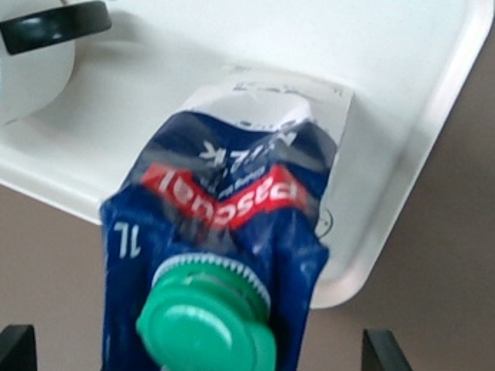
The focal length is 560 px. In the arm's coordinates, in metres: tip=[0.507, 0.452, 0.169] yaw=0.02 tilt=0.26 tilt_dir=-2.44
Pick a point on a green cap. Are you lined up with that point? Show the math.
Green cap: at (201, 325)
Spot straight below the gripper: (204, 342)
Offset right in the picture ≈ 0.007 m
Offset up in the picture ≈ 0.025 m
Picture right, in the arm's axes = (cos(yaw), sin(yaw)) = (cos(0.02), sin(0.02)) = (1.000, 0.020)
Picture up, in the arm's axes = (-sin(yaw), cos(yaw)) = (-0.020, 1.000)
Move = offset right · picture right + offset up · picture up = 0.007 · (1.000, 0.020) + 0.025 · (-0.020, 1.000) = (0.007, 0.025) m
Goal = tip + move = (0.507, 0.452) + (0.007, 0.025) = (0.514, 0.477) m
Distance to move = √(0.007² + 0.025²) = 0.026 m
Lined up (within 0.02 m)? 0.026 ≥ 0.02, so no
